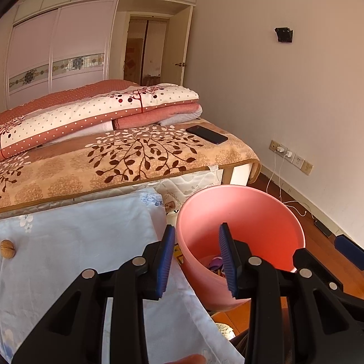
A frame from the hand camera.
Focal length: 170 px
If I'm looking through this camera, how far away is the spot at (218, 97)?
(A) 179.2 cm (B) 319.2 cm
(A)
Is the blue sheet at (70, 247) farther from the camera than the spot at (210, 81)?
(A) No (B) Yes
(A)
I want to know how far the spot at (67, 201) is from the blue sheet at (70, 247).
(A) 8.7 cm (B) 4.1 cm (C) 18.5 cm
(C)
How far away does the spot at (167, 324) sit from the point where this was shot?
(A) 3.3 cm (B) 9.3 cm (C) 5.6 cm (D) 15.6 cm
(D)
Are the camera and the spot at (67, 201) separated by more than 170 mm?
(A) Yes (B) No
(A)
